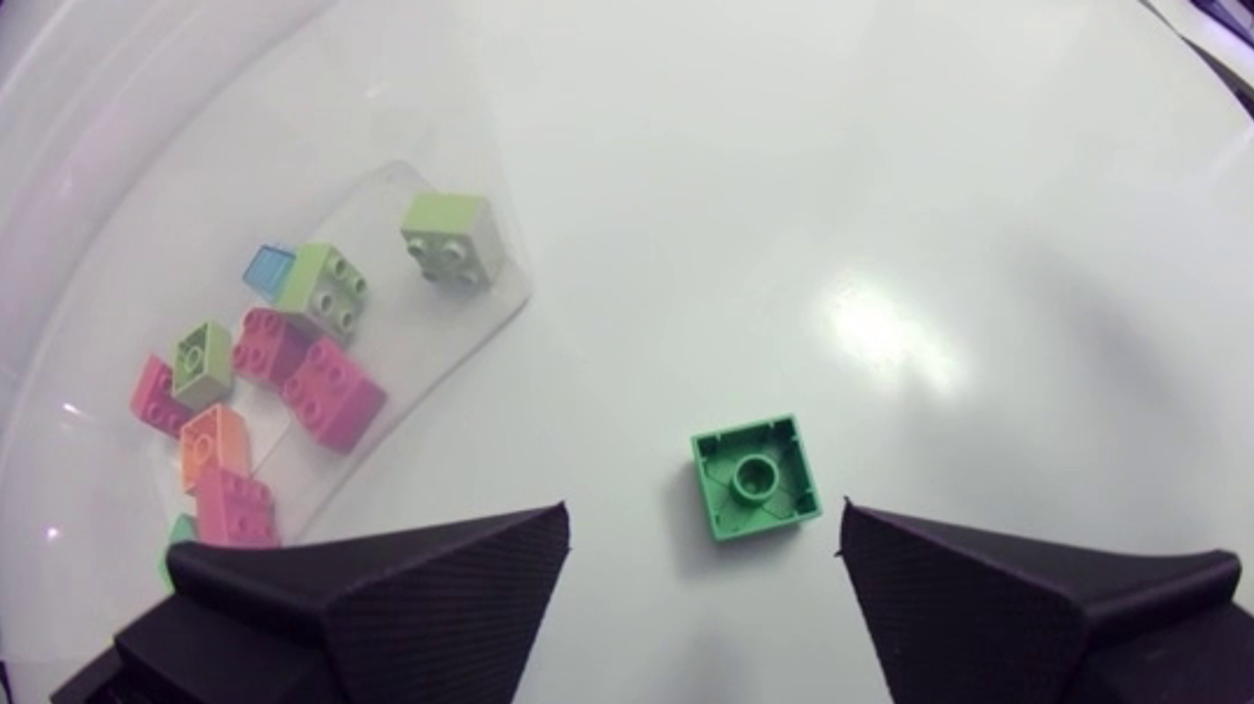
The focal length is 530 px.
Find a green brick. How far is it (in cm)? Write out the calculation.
Pixel: (758, 488)
Endpoints: (702, 489), (807, 466)
Size in the image = sqrt((807 - 702)**2 + (489 - 466)**2) = 107 px
Physical size ~ 3.2 cm
Distance from the camera = focal length * physical size / size in the image = 530 * 3.2 / 107 = 15.9 cm
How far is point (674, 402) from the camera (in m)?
0.180
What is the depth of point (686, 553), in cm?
16.1
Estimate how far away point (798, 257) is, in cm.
20.1
